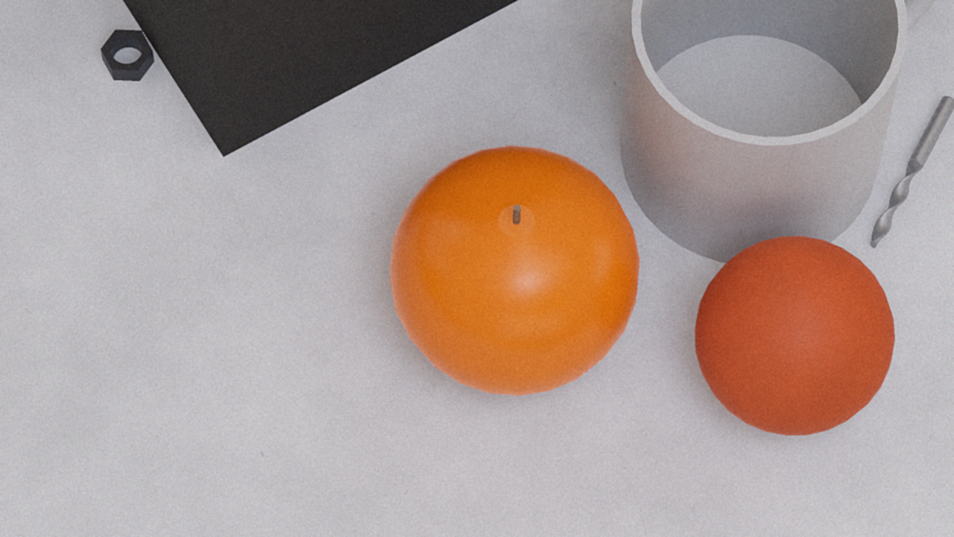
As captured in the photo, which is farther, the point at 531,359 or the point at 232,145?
the point at 232,145

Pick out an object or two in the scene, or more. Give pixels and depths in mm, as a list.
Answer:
- ball [794, 335]: 1291 mm

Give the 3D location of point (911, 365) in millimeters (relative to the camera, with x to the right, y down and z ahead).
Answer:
(149, 33, 1357)

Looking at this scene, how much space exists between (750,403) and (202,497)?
0.188 metres

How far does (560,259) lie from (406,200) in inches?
4.18

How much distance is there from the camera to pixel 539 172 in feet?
4.282

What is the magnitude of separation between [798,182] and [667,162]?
4.5 centimetres

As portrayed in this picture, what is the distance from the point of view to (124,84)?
139.9cm

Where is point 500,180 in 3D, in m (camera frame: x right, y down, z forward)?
(0.008, -0.029, 1.302)

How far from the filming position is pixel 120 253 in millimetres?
1372

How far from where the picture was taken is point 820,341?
129.2cm

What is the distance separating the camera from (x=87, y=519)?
4.368ft

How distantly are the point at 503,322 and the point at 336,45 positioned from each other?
13.2cm

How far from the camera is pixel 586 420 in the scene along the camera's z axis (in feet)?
4.421

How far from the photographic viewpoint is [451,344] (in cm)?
130.2

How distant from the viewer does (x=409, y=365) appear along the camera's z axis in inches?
53.37
